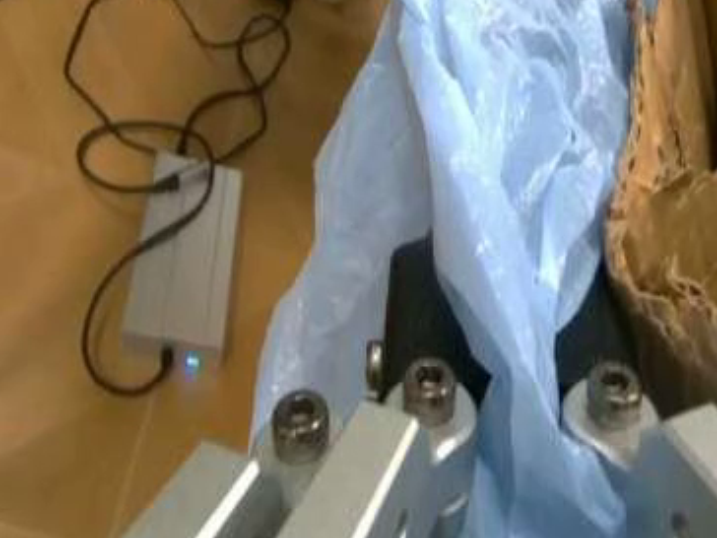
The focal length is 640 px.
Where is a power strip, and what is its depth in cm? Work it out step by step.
Pixel: (182, 269)
Edge pixels: (146, 247), (233, 260)
Apparent size = sqrt((233 - 146)**2 + (260 - 247)**2) = 88 px
Physical size ~ 12.3 cm
Distance from the camera = focal length * physical size / apparent size = 640 * 12.3 / 88 = 89.5 cm
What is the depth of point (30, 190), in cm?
93.2
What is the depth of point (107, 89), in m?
1.063
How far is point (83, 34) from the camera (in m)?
1.101
